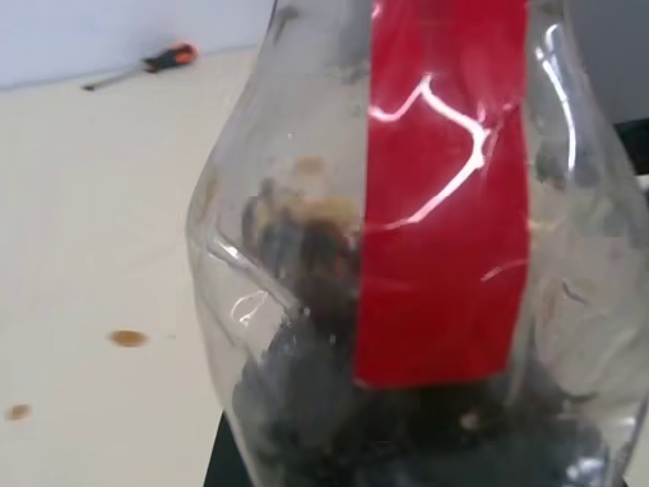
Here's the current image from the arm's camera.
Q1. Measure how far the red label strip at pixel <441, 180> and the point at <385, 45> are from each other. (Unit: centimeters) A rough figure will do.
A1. 2 centimetres

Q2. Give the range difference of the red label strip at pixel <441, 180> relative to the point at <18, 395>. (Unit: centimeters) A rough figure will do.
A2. -17 centimetres

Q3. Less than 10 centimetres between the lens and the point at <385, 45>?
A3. Yes

